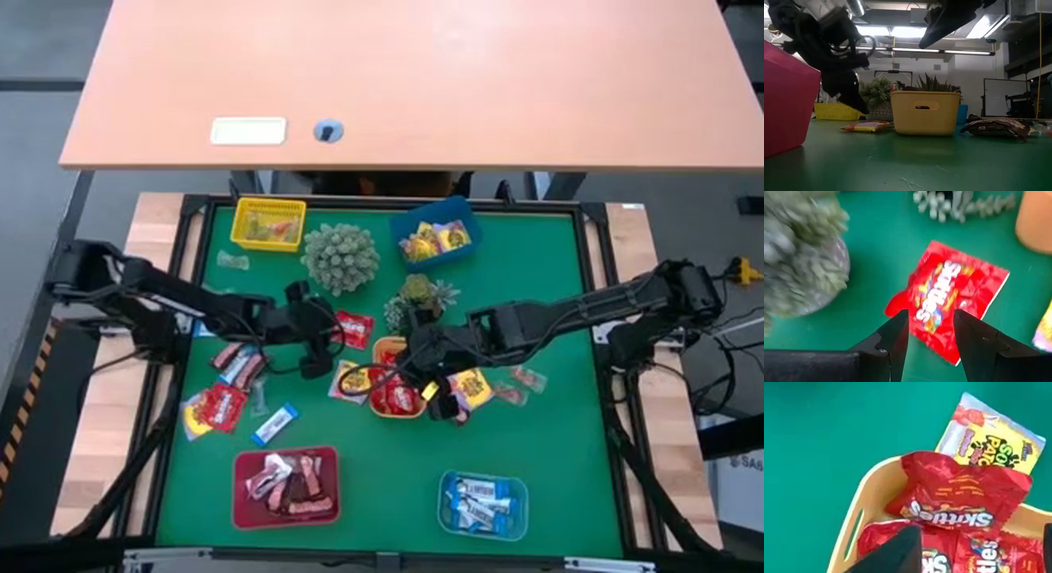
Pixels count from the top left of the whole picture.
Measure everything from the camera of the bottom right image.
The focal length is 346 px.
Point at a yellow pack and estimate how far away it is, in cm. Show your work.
Pixel: (990, 435)
Endpoints: (950, 421), (1035, 463)
Span in the image = sqrt((1035 - 950)**2 + (463 - 421)**2) = 95 px
Actual span ~ 7.6 cm
Distance from the camera = focal length * actual span / span in the image = 346 * 7.6 / 95 = 27.7 cm
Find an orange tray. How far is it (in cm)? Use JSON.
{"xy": [864, 511], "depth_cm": 20.8}
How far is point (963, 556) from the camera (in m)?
0.238
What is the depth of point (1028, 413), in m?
0.292
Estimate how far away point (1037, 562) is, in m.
0.244
